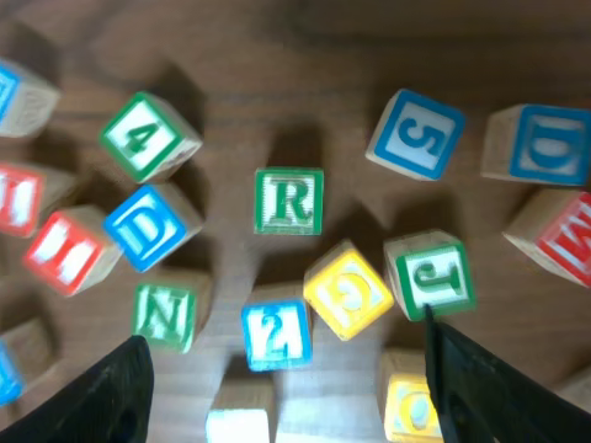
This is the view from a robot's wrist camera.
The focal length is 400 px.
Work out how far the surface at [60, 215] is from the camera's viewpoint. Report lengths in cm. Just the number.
18.4
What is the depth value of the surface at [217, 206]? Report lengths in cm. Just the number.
21.0
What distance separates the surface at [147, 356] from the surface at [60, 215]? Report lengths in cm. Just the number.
12.7
